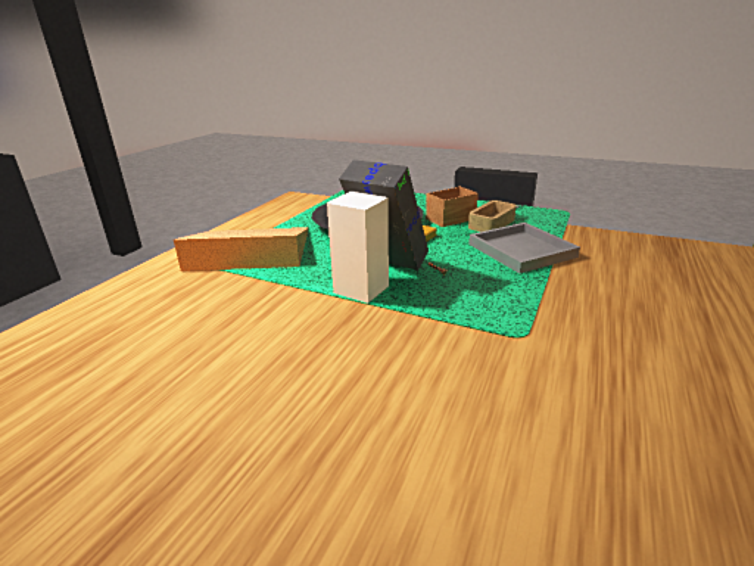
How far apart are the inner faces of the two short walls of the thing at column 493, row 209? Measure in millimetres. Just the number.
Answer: 72
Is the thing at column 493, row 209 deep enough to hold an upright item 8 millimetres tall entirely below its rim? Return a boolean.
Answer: true
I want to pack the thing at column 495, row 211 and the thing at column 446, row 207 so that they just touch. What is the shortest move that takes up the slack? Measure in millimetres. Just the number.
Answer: 7
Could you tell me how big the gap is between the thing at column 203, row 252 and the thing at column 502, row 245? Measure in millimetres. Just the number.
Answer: 232
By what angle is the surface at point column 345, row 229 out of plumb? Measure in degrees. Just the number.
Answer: 0
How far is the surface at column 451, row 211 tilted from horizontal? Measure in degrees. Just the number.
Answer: 90
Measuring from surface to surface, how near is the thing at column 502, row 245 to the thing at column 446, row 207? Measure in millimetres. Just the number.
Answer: 73
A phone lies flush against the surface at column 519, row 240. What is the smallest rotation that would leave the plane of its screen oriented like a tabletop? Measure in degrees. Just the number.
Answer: 1
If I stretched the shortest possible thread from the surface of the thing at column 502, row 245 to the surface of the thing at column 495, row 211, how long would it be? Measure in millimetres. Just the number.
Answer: 16
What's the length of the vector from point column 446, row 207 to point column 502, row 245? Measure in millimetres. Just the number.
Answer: 111
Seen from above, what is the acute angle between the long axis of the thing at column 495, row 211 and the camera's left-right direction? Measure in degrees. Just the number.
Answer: 50
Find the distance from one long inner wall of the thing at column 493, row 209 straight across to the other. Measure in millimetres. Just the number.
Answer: 33
